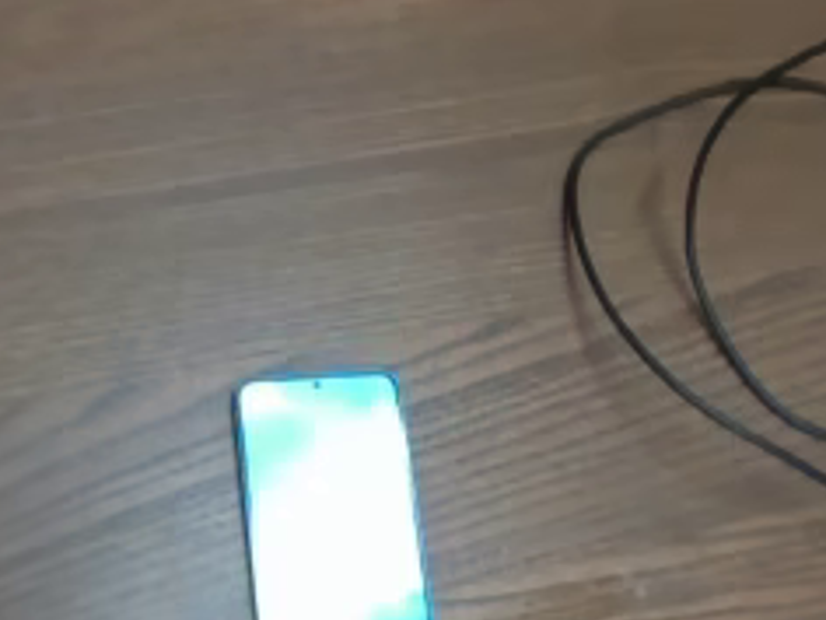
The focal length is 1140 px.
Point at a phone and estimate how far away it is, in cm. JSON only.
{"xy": [330, 502], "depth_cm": 50.0}
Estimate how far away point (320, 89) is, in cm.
57.0
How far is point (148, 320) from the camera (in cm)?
51.9
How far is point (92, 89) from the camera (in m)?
0.549
